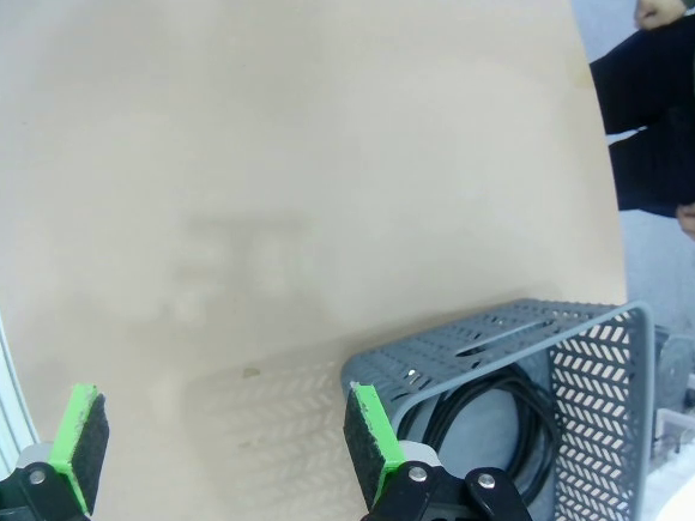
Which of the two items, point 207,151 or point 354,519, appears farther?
point 354,519

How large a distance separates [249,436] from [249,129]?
231mm

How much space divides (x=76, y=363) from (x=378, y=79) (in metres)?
0.320

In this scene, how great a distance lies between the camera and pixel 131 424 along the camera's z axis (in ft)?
0.946

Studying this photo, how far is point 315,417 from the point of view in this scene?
0.325 m

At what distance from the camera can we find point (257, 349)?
1.023ft

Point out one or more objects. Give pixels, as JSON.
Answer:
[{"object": "black cable", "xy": [509, 416]}]

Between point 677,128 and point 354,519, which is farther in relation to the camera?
point 677,128

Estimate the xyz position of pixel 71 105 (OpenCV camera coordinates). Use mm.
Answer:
(-209, -118, 269)

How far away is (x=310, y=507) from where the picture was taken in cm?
32.7

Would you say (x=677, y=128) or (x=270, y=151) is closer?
(x=270, y=151)

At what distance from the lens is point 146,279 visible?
0.952 feet

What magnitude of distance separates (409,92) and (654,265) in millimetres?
1592

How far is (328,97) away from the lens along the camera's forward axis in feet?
1.045

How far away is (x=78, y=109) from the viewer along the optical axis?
27.1cm

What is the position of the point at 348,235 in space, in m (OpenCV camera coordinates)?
(0.000, -0.019, 0.326)

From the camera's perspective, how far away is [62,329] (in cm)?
27.4

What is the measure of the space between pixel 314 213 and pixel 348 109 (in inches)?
3.36
